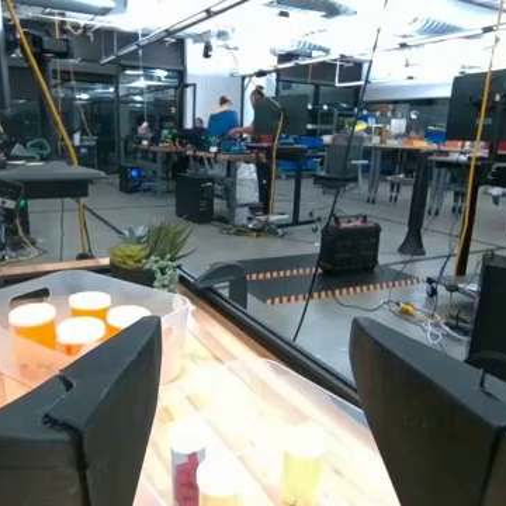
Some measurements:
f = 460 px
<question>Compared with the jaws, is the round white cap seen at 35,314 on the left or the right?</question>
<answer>left</answer>
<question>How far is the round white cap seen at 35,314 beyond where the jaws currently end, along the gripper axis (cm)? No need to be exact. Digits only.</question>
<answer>33</answer>
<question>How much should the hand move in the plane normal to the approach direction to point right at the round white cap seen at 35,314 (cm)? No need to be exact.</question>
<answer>20 left, 17 down</answer>
